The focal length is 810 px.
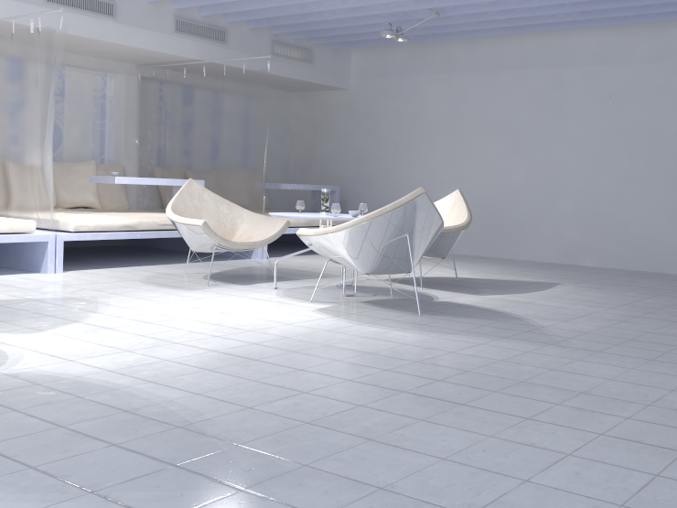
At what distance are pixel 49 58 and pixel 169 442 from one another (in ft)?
15.5

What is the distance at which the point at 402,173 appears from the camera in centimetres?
1000

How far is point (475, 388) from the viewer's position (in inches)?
120

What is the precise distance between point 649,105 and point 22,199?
594cm

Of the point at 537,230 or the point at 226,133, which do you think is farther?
the point at 537,230

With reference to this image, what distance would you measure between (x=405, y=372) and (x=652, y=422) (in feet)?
3.30

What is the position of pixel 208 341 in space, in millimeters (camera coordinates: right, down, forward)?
(-599, 404, 3811)

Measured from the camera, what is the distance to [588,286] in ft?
21.5

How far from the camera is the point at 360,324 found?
14.5ft

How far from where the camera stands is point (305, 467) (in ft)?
7.11

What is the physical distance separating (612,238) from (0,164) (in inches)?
231

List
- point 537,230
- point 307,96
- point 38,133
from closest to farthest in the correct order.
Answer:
point 38,133, point 537,230, point 307,96

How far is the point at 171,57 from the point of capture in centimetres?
840

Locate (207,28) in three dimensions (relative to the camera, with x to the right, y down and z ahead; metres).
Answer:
(-1.37, -2.35, 8.50)

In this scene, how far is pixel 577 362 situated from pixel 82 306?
2785mm

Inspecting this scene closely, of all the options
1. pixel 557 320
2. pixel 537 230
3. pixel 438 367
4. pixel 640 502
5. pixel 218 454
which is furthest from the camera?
pixel 537 230

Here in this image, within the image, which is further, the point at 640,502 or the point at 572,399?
the point at 572,399

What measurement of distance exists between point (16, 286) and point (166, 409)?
3245 mm

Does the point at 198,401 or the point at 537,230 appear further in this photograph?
the point at 537,230

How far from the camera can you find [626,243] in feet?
27.1

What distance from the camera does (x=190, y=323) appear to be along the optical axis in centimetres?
428

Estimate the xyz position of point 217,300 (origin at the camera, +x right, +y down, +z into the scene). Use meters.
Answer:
(-0.75, 0.29, 5.13)

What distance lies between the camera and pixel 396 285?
6252 mm
